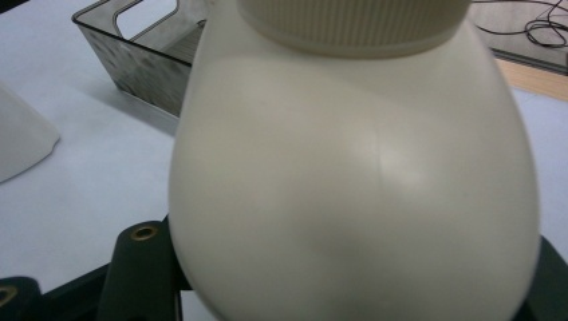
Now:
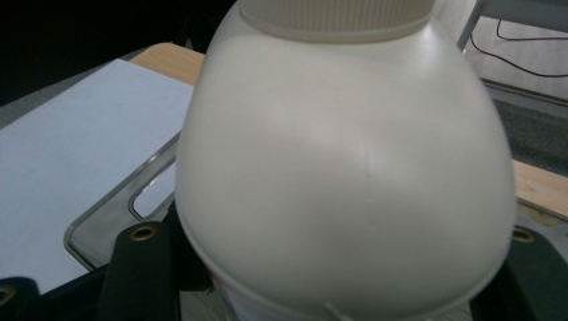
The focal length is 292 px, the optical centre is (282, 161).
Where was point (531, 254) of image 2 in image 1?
on the gripper
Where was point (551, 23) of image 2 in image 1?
out of view
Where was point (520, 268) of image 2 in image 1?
on the gripper
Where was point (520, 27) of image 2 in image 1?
out of view
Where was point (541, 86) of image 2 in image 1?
[494, 42]
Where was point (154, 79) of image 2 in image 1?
out of view
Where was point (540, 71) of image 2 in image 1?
[494, 30]
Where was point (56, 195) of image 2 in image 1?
[55, 49]
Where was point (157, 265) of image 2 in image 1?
on the gripper
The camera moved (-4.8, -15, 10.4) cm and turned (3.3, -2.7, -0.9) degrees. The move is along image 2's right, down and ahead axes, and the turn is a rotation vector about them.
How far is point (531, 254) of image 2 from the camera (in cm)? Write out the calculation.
In image 1: it moves with the camera, so can't triangulate
Depth by eye ≈ 6.5 cm
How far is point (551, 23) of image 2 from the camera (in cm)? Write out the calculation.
In image 1: out of view, so can't triangulate
Depth by eye ≈ 116.3 cm
